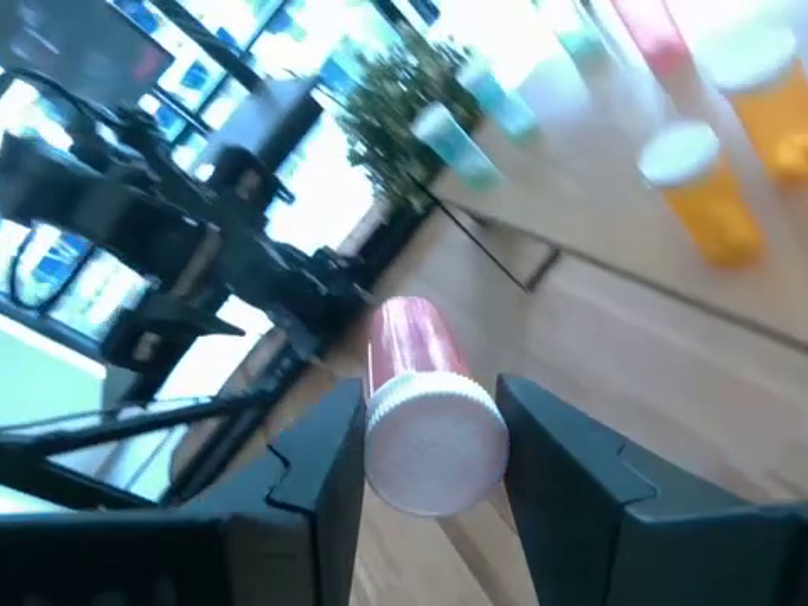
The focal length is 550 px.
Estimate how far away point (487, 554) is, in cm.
39.9
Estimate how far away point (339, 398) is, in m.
0.09
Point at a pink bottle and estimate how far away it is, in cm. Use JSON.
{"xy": [645, 31], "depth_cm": 31.1}
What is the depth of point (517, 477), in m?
0.09
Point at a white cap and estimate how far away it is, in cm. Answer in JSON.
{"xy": [435, 423], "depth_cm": 9.4}
